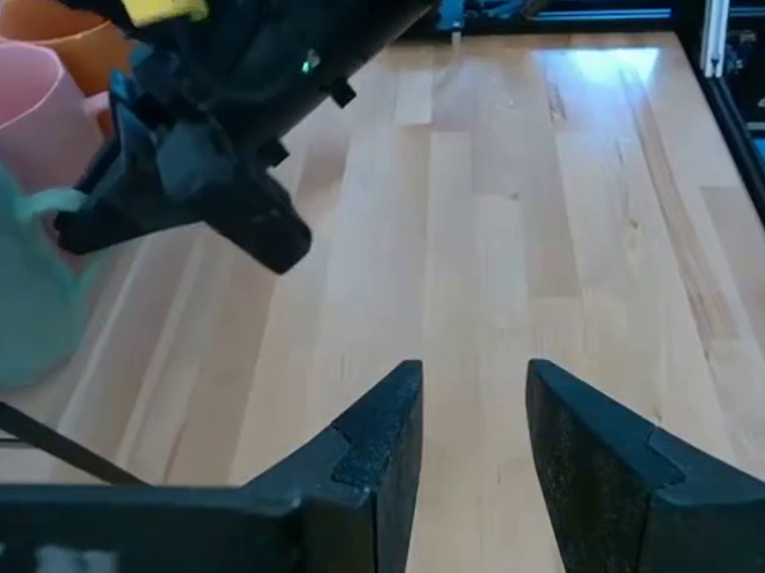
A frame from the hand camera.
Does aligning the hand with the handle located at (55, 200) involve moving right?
No.
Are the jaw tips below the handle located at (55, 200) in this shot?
Yes.
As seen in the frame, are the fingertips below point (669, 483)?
No.
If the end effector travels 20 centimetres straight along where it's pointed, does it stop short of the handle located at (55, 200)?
No.
